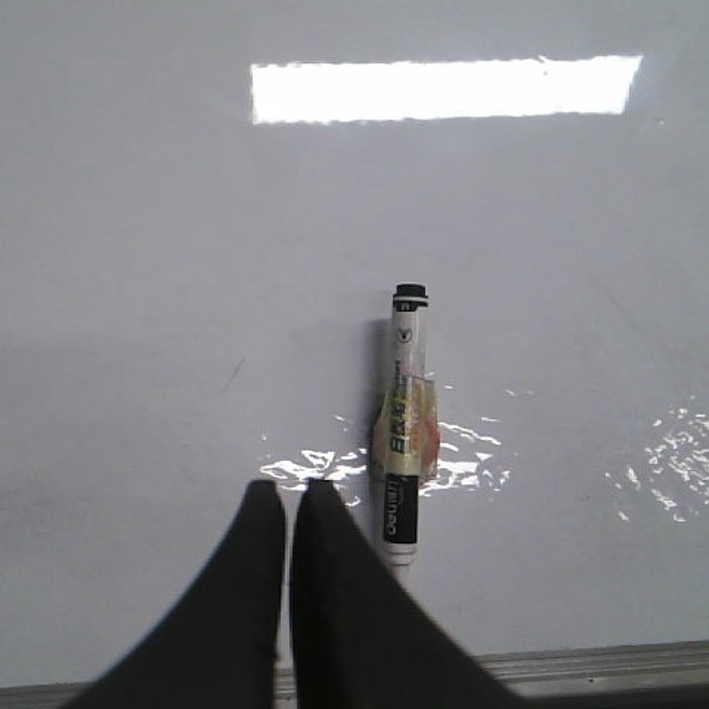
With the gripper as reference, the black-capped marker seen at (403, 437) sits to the right.
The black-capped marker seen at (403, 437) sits 30.7 cm from the camera.
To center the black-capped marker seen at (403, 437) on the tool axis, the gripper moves 5.1 cm right and 8.0 cm down.
